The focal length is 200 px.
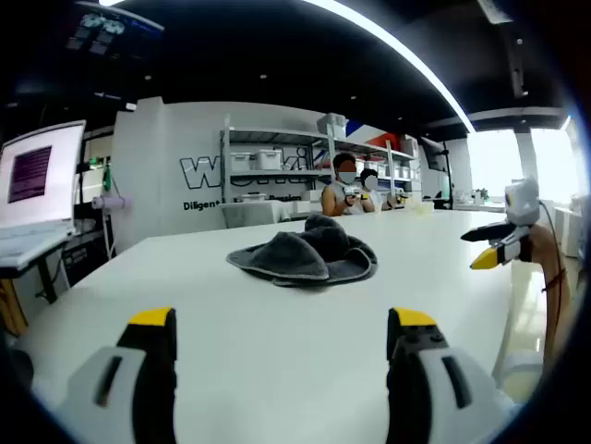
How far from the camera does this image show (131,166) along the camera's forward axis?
186.4 cm

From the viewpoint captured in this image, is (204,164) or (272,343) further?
(204,164)

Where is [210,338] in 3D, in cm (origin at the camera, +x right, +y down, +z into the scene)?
(-8.8, 13.1, 17.7)

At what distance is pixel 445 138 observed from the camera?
4226mm

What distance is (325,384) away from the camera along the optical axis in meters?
0.113

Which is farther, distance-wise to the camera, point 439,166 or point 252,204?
point 439,166

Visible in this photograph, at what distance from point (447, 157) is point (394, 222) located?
153.4 centimetres

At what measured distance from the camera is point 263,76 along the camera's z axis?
7.134ft

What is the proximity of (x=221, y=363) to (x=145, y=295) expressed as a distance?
0.227 meters

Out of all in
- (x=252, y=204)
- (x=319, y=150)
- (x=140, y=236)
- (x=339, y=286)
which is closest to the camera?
(x=339, y=286)

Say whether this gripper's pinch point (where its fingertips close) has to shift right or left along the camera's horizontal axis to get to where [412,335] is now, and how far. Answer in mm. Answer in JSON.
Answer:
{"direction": "right", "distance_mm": 63}

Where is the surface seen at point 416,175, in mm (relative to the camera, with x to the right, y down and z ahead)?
(3412, -1241, 4292)

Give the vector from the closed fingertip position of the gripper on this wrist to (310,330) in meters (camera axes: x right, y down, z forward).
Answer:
(0.027, 0.071, 0.067)

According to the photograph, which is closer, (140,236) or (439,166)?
(439,166)

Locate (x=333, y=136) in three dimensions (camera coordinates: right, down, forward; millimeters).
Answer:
(708, -1340, 2799)

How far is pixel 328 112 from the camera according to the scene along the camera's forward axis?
3.450m

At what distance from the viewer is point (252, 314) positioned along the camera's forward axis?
229 millimetres

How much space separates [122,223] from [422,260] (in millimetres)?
2910

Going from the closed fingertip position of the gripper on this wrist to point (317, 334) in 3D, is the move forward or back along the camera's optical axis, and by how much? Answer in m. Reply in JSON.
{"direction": "forward", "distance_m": 0.060}

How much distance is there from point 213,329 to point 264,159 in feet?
7.184

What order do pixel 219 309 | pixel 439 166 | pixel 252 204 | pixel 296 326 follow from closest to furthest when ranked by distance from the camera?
1. pixel 296 326
2. pixel 219 309
3. pixel 252 204
4. pixel 439 166

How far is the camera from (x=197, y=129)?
2.397 m

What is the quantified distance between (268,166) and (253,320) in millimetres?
2165

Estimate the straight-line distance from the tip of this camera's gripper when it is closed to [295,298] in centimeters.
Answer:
16.1

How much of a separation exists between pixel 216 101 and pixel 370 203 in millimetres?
2733

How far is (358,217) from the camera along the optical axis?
3.788 feet

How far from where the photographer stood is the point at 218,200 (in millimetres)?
2638
